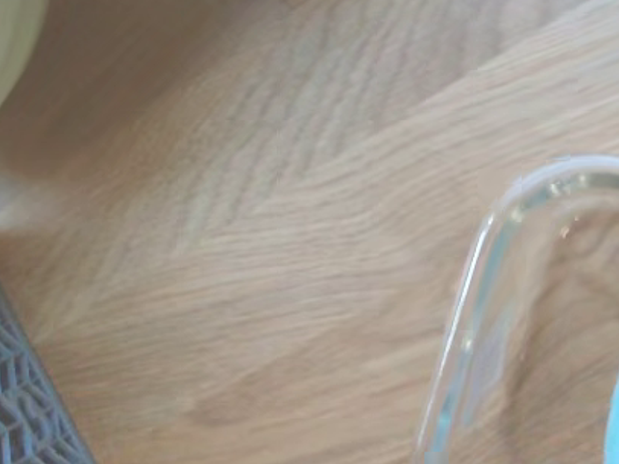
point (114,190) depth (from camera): 35.2 cm
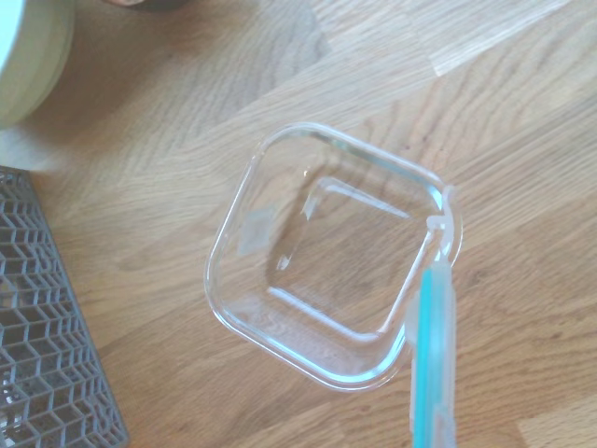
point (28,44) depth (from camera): 35.2 cm
